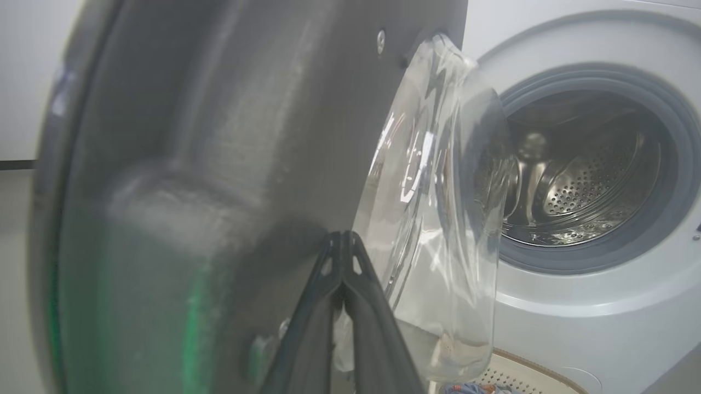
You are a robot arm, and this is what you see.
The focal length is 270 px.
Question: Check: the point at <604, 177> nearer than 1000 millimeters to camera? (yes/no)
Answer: yes

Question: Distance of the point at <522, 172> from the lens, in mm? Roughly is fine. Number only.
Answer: 717

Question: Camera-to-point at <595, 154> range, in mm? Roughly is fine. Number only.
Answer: 621

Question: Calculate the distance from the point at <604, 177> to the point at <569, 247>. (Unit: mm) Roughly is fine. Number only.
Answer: 321

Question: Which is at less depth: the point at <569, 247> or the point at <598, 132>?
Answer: point at <569, 247>

